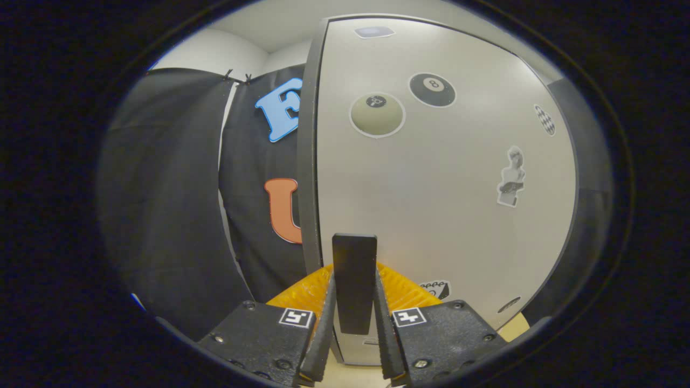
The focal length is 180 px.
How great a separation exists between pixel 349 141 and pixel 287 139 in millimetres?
633

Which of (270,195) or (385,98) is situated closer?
(385,98)

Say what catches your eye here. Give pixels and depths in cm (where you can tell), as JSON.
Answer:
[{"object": "black door handle", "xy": [354, 280]}, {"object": "checkered sticker", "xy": [545, 119]}, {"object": "cream billiard ball sticker", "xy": [377, 115], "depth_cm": 15.6}, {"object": "small figure sticker", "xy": [511, 177]}, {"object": "pale grey shoe cabinet door", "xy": [430, 189], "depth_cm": 15.4}, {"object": "black cloth wall", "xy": [178, 189]}]

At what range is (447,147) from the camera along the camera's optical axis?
0.479 ft

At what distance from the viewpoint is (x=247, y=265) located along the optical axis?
782mm

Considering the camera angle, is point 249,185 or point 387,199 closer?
point 387,199

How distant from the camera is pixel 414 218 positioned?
0.160 meters

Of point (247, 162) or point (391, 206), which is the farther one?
point (247, 162)

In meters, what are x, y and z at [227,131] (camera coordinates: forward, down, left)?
(0.706, -0.430, 0.658)

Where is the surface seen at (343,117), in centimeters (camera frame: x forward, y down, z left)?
(16.4, -10.0, 0.7)

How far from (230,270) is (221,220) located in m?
0.311

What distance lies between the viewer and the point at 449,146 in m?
0.145

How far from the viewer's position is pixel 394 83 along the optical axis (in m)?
0.147

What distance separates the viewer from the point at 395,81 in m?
0.146

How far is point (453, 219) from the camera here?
15.1cm

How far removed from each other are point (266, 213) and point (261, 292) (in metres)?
0.548

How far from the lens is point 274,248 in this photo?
75.0cm

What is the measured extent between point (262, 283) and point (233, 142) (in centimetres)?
87.1
